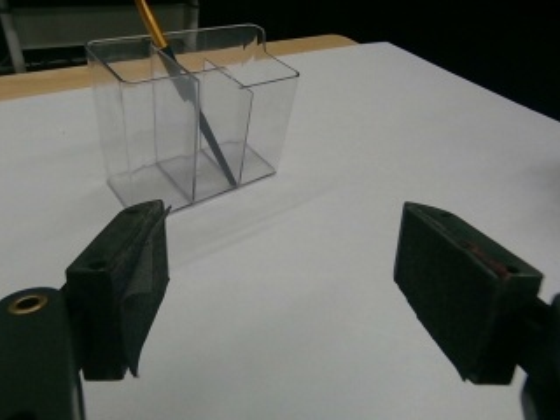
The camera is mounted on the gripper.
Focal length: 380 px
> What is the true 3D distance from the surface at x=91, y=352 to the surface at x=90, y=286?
I get 1.4 cm.
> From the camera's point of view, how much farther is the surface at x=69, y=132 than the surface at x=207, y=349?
Just about 12.0 cm.
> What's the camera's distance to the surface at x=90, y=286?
6.5 cm from the camera.
